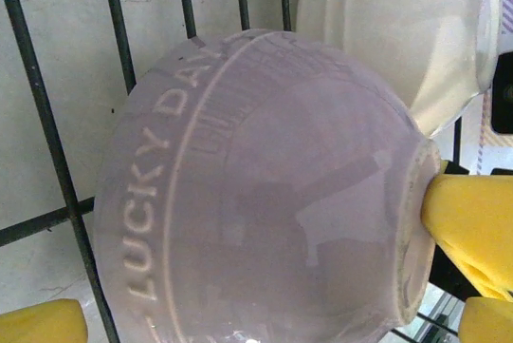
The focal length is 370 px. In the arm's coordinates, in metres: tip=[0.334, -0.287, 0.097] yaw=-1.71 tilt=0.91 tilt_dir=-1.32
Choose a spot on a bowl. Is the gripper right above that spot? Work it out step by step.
Bowl: pixel (265, 247)
Where the gripper would land: (271, 319)
Error right in the picture ≈ -0.008 m
Error up in the picture ≈ 0.022 m
Picture right, in the arm's axes = (cos(yaw), sin(yaw)) = (cos(-1.71), sin(-1.71)) = (-0.139, -0.990)
Picture up, in the arm's axes = (-sin(yaw), cos(yaw)) = (0.990, -0.139)
Move = error right · picture right + error up · picture up = -0.008 · (-0.139, -0.990) + 0.022 · (0.990, -0.139) = (0.023, 0.005) m
New position = tip + move = (0.334, -0.287) + (0.023, 0.005) = (0.357, -0.282) m
Length of the move = √(0.023² + 0.005²) = 0.024 m
Lined up (within 0.02 m)? 0.024 ≥ 0.02, so no
